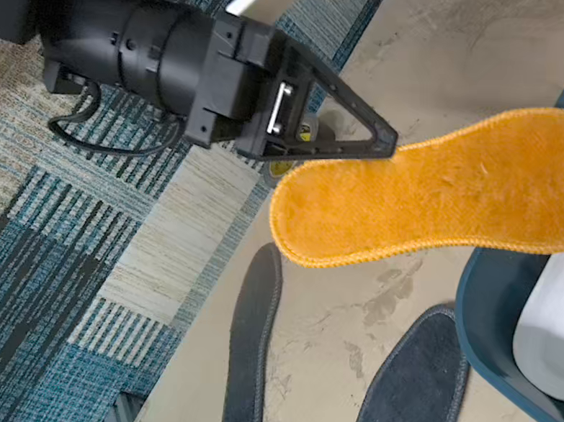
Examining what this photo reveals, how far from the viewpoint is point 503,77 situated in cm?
42.9

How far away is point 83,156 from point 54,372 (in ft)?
0.93

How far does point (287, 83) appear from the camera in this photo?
0.918ft

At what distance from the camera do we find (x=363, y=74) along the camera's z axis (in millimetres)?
654

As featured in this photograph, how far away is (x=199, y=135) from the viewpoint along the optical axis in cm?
26.4

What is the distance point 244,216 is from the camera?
792 millimetres

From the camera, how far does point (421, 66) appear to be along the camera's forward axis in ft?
1.80

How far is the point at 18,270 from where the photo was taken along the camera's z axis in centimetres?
69.4

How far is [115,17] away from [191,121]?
71 mm

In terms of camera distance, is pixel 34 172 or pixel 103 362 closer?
pixel 34 172

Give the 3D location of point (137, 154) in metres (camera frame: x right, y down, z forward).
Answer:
(-0.178, -0.068, 0.679)

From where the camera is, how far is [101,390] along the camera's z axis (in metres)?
0.77

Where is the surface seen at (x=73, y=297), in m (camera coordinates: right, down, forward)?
(-0.271, 0.109, 0.726)

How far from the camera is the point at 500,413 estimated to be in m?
0.29

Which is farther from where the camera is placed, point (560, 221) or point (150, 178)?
point (150, 178)

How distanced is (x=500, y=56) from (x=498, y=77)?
0.03m

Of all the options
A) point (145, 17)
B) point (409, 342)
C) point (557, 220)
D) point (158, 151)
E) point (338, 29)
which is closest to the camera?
point (557, 220)

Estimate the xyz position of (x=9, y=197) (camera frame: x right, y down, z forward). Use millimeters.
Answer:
(-322, -16, 673)

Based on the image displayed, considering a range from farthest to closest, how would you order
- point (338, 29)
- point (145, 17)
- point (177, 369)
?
point (338, 29) → point (177, 369) → point (145, 17)

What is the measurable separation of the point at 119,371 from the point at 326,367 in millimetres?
436

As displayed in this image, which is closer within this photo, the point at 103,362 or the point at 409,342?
the point at 409,342

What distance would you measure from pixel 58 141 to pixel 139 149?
0.09 meters

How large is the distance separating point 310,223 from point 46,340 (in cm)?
57.6
